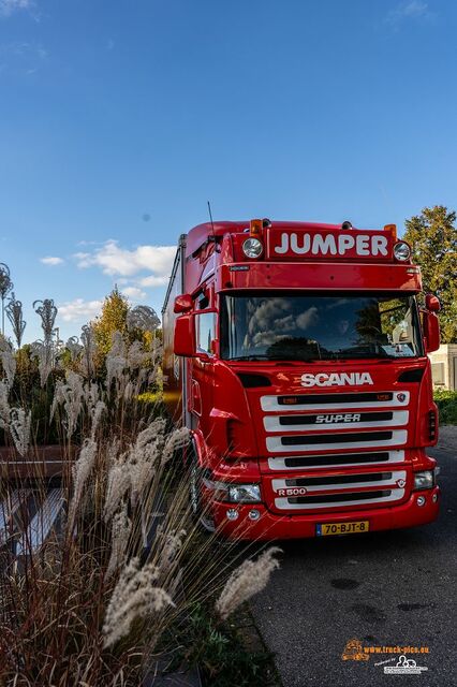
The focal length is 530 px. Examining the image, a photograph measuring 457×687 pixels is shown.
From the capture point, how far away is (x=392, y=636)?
3.56 metres

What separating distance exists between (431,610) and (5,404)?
3.35 meters

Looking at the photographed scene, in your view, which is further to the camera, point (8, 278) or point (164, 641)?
point (8, 278)

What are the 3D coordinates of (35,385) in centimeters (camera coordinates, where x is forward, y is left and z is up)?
(689, 250, -55)

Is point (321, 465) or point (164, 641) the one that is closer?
point (164, 641)

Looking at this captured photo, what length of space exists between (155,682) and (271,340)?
289 centimetres

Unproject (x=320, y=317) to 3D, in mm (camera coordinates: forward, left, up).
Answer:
(5008, -866, 248)

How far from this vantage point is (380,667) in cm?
321

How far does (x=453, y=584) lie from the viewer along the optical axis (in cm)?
440

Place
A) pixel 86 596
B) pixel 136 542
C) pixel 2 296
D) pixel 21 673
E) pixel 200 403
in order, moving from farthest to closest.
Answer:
pixel 200 403, pixel 2 296, pixel 136 542, pixel 86 596, pixel 21 673

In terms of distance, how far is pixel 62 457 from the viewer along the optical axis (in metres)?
3.47

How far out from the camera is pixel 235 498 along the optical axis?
456 cm

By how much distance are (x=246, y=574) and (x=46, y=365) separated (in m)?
3.10

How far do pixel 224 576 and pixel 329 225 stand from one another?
411cm

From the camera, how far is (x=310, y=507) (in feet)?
15.4

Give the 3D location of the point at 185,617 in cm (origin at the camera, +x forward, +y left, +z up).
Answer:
(320, 26, -166)

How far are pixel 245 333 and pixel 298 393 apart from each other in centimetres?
74

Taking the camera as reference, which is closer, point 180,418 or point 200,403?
point 200,403

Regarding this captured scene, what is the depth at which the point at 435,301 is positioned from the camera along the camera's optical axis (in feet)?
18.8

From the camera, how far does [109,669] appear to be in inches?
86.9

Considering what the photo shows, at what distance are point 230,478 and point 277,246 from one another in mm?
2171

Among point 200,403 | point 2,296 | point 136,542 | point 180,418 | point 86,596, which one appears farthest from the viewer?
point 180,418

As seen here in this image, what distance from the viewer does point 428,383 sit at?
507cm
